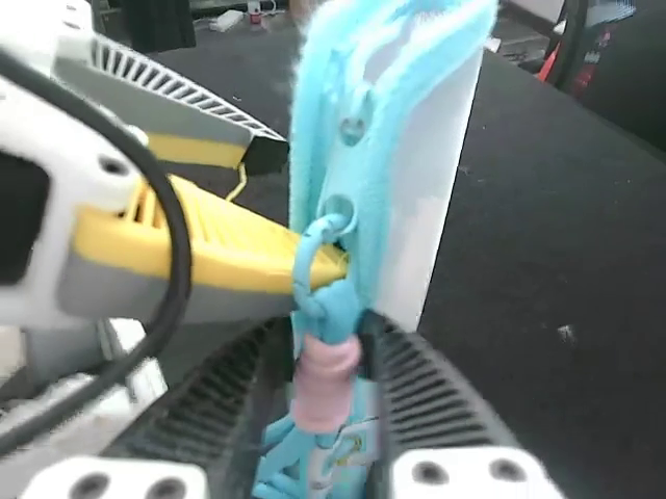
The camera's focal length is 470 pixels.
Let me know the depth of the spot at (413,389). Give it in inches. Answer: About 3.8 in
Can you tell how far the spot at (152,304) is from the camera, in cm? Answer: About 9.4 cm
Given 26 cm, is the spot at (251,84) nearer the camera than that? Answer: Nope
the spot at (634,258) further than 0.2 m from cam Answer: Yep
